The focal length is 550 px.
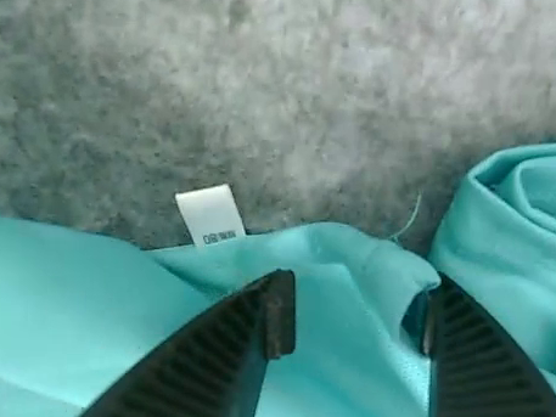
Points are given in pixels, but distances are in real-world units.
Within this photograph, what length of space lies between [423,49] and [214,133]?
0.049 m

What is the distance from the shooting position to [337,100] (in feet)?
0.378

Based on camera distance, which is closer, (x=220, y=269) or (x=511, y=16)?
(x=511, y=16)

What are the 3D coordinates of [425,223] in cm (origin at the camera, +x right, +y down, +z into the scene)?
(3.6, 0.4, 13.1)

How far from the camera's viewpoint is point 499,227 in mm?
115

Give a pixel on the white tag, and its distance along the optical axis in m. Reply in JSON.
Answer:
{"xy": [208, 217], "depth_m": 0.139}

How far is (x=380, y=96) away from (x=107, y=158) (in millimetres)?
65

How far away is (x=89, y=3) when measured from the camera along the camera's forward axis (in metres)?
0.111

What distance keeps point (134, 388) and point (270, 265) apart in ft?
0.166

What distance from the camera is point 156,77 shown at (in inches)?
4.66

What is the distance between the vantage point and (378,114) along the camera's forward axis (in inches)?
4.56

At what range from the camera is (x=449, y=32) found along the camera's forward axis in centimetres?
10.3

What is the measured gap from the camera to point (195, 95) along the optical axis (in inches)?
4.70

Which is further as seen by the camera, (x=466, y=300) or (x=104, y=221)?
(x=104, y=221)

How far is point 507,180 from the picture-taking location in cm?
11.4

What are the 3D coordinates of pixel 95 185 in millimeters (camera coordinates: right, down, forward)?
(-44, -6, 138)

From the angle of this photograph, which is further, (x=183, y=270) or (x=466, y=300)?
(x=183, y=270)

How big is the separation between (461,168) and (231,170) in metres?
0.053
